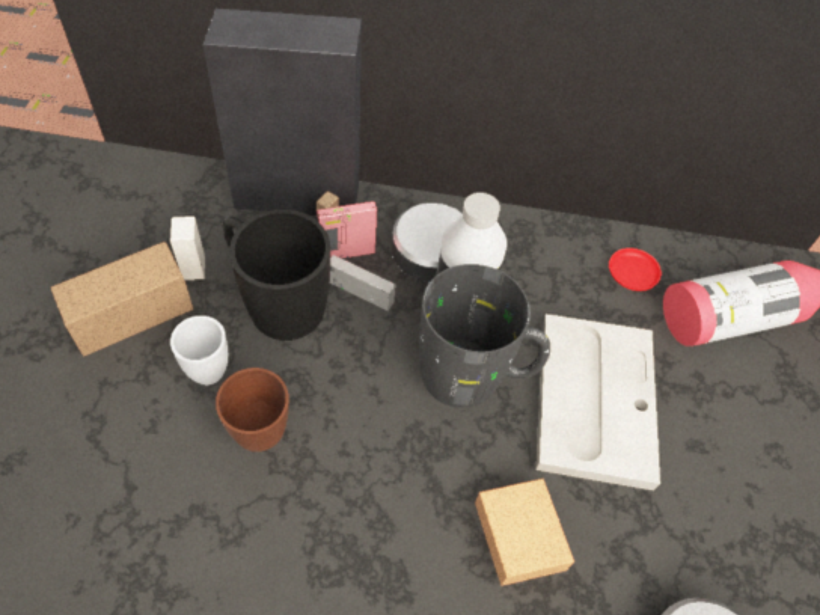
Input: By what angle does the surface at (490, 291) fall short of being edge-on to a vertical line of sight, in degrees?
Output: 1
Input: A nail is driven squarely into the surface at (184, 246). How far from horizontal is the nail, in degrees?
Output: 2
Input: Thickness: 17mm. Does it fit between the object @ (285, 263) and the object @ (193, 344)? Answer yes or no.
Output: Yes.
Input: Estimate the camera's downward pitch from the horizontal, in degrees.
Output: 57
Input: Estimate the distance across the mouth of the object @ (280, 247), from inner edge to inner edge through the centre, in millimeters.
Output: 82
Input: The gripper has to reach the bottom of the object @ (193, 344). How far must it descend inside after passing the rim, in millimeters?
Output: 55
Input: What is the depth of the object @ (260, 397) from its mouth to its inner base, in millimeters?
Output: 50
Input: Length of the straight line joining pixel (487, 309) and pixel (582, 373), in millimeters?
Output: 113
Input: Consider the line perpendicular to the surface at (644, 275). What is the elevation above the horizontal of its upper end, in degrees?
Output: 90
